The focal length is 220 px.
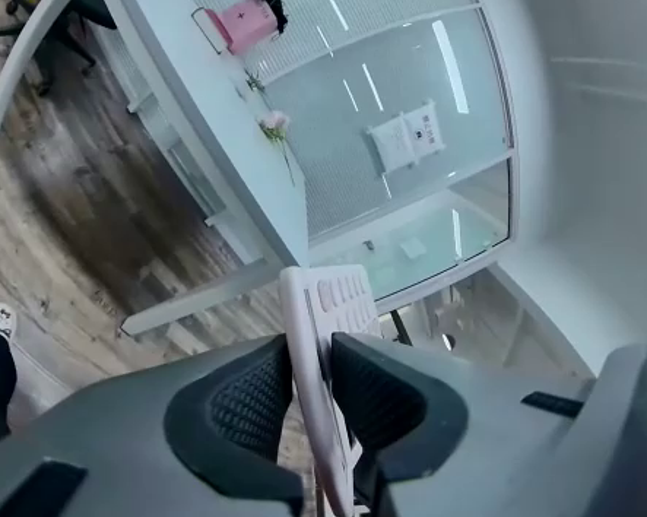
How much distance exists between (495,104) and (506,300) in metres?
4.50

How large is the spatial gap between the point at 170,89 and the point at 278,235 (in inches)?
14.31

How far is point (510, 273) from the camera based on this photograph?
6.723 ft

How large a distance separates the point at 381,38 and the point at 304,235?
132.1cm

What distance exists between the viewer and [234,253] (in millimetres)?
1631

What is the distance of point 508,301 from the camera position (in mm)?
4079

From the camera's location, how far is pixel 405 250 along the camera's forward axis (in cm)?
243.9

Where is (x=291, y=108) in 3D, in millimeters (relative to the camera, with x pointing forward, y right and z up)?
(1137, -186, 901)

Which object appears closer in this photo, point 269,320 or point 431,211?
point 269,320

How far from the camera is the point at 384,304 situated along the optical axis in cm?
222.2

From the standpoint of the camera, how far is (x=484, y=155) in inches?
56.04

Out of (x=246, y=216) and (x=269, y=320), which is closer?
(x=246, y=216)

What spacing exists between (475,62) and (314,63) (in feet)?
3.72

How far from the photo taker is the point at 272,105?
1.11m

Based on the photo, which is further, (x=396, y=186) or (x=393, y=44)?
(x=396, y=186)

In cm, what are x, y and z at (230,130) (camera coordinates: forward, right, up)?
(40.8, -20.4, 27.8)

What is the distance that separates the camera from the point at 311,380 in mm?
90

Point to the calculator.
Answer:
(319,367)
